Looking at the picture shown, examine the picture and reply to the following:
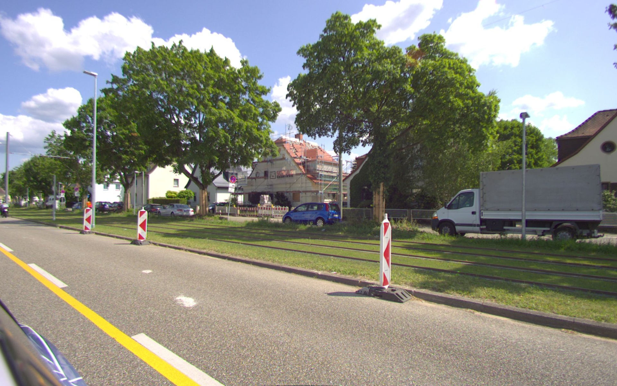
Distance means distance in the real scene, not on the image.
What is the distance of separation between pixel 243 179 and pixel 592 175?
37.5 meters

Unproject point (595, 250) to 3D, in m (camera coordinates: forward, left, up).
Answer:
(9.59, -8.75, -1.69)

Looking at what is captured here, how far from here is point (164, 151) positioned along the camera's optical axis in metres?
26.3

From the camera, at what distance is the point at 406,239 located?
13.2 meters

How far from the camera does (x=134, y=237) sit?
13.1m

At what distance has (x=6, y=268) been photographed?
7104mm

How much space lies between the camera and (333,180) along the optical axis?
124 feet

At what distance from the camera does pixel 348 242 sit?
1216cm

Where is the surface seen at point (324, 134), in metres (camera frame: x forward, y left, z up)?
(19.31, -1.22, 3.33)

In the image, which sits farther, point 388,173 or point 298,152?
point 298,152

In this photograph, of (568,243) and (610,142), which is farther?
(610,142)

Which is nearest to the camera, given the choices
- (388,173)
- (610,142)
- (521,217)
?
(521,217)

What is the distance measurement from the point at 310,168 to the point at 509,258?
31.2 metres

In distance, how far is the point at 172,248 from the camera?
404 inches

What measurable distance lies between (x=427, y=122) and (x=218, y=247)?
37.3 ft

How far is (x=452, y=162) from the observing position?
2132 cm

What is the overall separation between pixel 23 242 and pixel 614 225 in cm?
2646

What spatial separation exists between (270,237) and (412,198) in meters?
13.7

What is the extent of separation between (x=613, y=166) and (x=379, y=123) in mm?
17004

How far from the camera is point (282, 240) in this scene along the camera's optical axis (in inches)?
512

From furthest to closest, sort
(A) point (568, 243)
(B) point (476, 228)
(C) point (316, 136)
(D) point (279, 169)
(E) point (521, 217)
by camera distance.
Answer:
(D) point (279, 169), (C) point (316, 136), (B) point (476, 228), (E) point (521, 217), (A) point (568, 243)

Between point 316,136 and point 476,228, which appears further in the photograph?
point 316,136

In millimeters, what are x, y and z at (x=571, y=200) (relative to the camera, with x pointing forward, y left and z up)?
(11361, -9482, -309)
